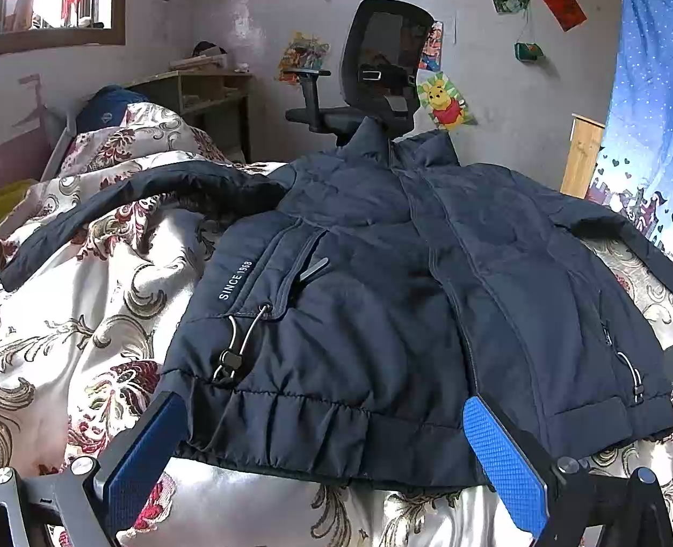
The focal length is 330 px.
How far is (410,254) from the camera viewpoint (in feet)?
1.17

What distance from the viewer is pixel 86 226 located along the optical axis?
0.29m

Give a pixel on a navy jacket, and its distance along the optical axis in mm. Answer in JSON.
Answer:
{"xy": [384, 302], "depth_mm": 222}

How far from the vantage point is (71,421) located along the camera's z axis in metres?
0.15

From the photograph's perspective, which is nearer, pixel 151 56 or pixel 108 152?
pixel 108 152

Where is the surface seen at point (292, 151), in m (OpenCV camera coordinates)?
(-0.282, -0.810, 2.072)

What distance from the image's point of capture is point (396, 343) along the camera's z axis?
0.20 meters

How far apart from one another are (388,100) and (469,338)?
1.20m

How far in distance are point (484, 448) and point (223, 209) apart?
0.41m

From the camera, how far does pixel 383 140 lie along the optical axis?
2.095 ft

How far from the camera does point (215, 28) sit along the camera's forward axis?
156.9 centimetres

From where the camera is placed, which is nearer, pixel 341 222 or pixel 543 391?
pixel 543 391

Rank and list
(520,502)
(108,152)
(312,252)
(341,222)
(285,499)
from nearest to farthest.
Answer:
(520,502) → (285,499) → (312,252) → (341,222) → (108,152)

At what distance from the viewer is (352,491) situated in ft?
0.55

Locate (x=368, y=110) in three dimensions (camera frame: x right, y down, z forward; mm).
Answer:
(124, -627, 1159)

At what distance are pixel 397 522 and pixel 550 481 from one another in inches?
5.56

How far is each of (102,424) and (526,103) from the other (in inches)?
103.01

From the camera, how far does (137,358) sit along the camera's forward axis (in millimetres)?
212
